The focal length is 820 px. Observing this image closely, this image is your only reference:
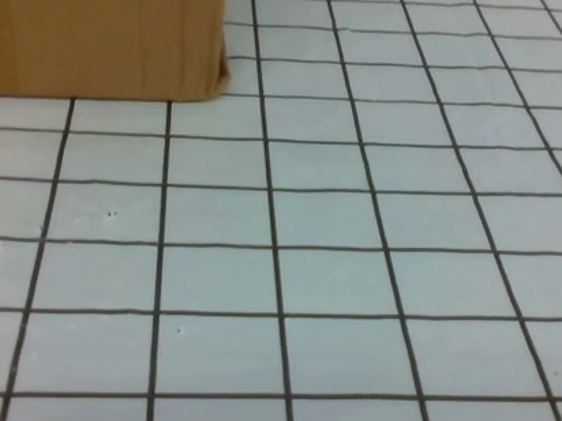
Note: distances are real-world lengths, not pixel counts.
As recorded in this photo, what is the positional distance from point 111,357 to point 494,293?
0.526ft

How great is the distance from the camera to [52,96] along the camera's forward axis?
422 mm

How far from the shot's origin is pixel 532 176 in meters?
0.415

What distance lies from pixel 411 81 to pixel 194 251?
0.190 metres

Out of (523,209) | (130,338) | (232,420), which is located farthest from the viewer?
(523,209)

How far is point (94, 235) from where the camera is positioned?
34.9 centimetres

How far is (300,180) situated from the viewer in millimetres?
393

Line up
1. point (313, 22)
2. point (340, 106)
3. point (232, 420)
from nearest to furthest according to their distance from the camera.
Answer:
1. point (232, 420)
2. point (340, 106)
3. point (313, 22)

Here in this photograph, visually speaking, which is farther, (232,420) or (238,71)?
(238,71)

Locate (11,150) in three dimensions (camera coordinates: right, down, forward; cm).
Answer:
(-12.5, -2.8, 38.7)

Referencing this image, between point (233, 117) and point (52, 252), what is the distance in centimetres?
13.1

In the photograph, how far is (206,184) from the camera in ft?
1.260

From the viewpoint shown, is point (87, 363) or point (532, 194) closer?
point (87, 363)

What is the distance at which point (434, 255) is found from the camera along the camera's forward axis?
363mm

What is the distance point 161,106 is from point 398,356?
19.0 centimetres

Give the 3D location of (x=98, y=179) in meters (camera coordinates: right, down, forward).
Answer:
(-0.083, -0.014, 0.378)

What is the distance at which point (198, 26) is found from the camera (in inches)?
15.96

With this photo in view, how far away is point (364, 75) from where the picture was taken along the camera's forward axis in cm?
47.5

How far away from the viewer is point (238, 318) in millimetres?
321

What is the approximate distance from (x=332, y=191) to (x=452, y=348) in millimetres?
102

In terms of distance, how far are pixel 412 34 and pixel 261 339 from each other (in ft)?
0.889

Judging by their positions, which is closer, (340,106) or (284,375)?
(284,375)

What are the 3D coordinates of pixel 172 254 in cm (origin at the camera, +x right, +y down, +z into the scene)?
(-4.6, 1.8, 34.6)
